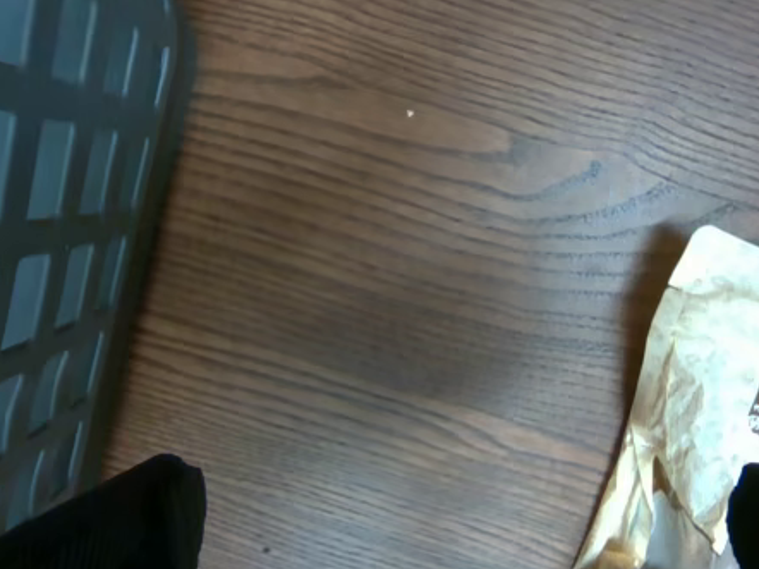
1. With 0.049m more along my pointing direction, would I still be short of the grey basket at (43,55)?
yes
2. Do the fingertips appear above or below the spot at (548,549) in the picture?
above
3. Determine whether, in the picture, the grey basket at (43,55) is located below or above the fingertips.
above
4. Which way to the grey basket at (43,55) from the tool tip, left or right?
left
